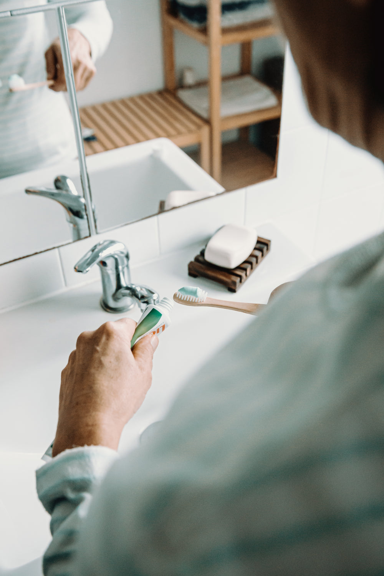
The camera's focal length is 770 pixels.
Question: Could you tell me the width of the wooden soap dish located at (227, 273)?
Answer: 72mm

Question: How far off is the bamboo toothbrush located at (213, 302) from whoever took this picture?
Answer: 903mm

